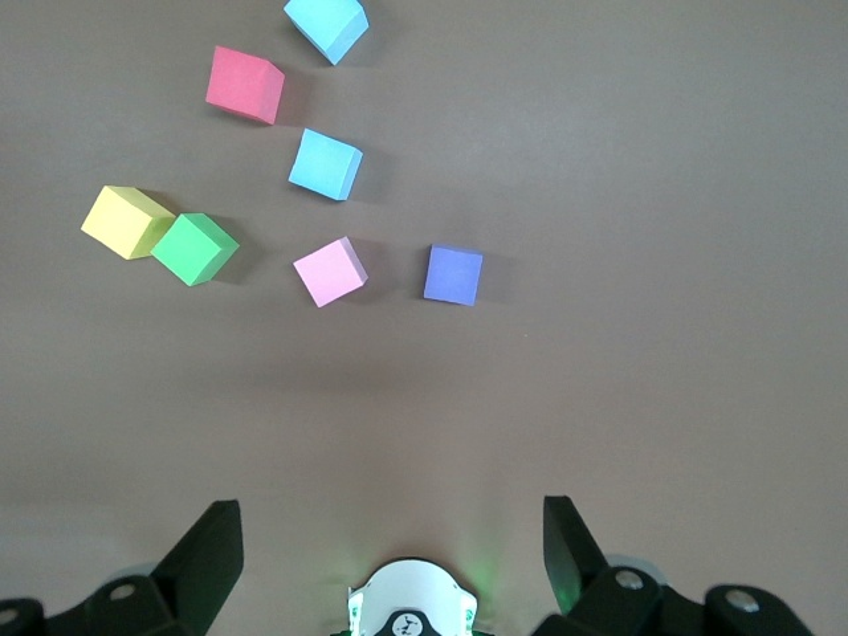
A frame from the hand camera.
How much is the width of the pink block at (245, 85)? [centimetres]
Close to 7.5 centimetres.
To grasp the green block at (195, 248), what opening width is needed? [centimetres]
7.2 centimetres, roughly.
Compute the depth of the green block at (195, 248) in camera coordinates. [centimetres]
It's 59.2 centimetres away.
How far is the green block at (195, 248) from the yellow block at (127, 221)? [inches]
Just about 3.2 inches.
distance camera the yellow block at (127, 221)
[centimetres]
Somewhere near 58.5 centimetres.
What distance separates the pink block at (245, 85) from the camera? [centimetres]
About 55.2 centimetres from the camera.
